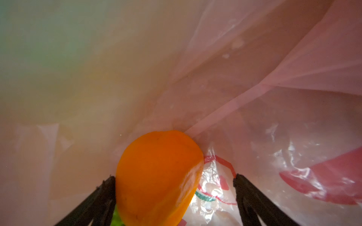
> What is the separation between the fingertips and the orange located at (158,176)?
14 millimeters
